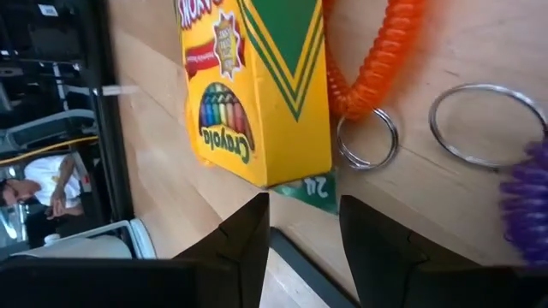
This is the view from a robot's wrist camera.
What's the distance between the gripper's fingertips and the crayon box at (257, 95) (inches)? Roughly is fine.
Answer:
From the end effector fingertips to the crayon box at (257, 95) it is 2 inches.
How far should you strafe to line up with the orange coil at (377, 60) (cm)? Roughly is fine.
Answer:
The left/right displacement of the orange coil at (377, 60) relative to the tool tip is 2 centimeters right.
